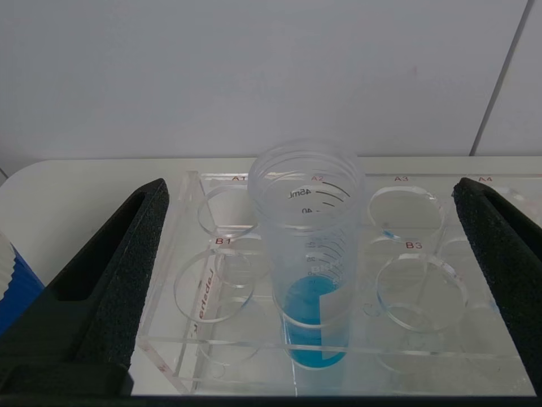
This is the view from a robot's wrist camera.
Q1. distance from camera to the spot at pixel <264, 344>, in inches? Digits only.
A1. 6.1

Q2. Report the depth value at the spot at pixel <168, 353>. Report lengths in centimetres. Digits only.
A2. 21.1

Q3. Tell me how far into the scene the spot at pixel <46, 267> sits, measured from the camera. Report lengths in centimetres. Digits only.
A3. 24.5

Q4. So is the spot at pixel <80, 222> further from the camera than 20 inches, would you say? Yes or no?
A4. No.

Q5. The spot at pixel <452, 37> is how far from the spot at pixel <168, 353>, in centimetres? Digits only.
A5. 24.6

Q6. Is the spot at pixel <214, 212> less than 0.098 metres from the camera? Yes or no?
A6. No.

